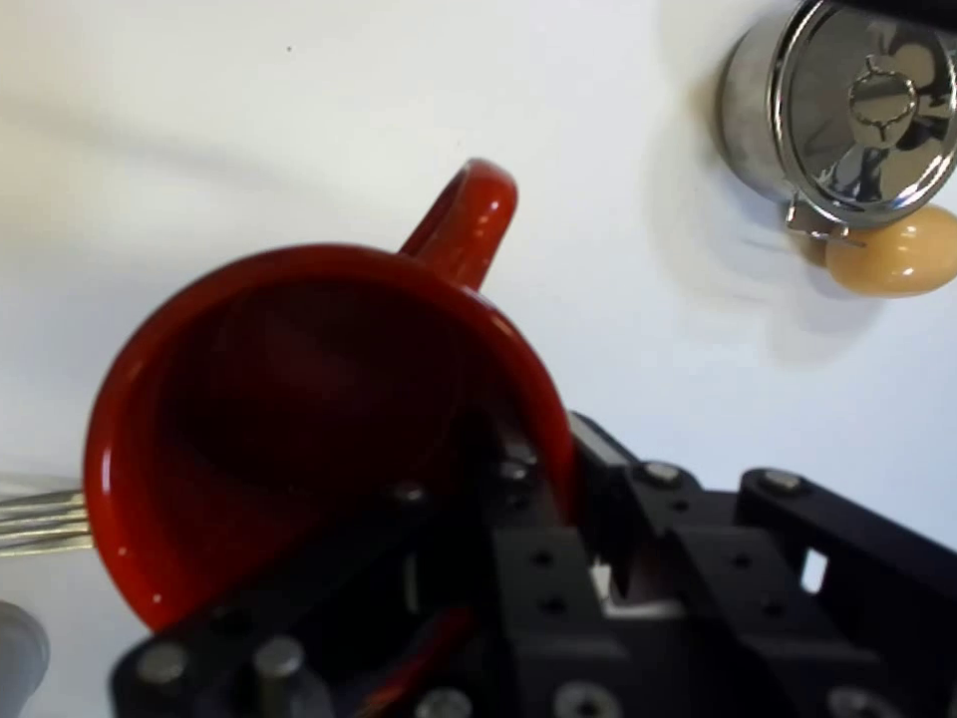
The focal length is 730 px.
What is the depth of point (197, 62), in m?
0.275
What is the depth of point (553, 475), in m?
0.138
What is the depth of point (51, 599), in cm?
29.0
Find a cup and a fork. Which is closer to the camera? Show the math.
Cup: pixel (299, 375), depth ≈ 18.4 cm
Fork: pixel (33, 525), depth ≈ 28.3 cm
Compare the depths: 18.4 < 28.3
Answer: cup
